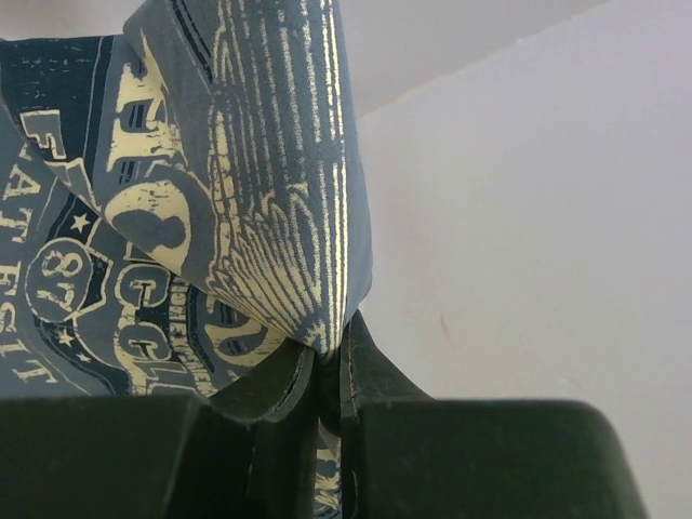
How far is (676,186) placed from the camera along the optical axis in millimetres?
312

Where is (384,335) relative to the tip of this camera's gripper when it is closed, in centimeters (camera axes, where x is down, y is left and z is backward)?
(6.9, -4.9, -36.7)

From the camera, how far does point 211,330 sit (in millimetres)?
150

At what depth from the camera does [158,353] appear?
155 mm

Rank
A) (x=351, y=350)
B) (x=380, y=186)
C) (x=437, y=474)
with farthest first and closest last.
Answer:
1. (x=380, y=186)
2. (x=351, y=350)
3. (x=437, y=474)

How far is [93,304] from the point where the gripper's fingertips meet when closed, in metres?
0.09

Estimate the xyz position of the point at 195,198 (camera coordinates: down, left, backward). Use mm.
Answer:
(-20, 47, -131)

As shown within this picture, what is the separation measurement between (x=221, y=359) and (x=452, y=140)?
0.35m

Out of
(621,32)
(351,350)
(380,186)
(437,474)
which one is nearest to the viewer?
(437,474)

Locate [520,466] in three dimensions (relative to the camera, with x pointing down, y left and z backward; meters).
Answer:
(0.015, -0.012, -0.030)

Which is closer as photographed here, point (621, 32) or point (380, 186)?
point (621, 32)

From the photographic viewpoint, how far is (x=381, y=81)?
420 millimetres

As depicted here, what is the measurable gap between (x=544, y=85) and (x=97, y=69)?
1.137 ft

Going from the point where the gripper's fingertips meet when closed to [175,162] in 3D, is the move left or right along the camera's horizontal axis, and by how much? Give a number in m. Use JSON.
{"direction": "left", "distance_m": 0.049}

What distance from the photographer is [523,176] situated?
0.39m

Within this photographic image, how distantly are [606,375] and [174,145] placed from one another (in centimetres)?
38.0

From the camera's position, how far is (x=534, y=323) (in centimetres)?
39.6

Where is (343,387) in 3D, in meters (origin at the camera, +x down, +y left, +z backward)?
(0.024, 0.001, -0.082)

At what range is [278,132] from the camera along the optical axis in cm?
10.2

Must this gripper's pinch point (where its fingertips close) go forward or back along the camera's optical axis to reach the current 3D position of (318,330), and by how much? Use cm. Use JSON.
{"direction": "back", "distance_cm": 3.4}

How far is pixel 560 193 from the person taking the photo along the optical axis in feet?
1.20

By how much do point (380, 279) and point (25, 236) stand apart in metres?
0.39

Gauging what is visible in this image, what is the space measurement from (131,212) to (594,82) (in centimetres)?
35.6

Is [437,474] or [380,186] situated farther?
[380,186]

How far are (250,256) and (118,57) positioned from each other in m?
0.09

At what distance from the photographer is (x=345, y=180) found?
104mm

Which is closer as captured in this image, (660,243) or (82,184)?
(82,184)
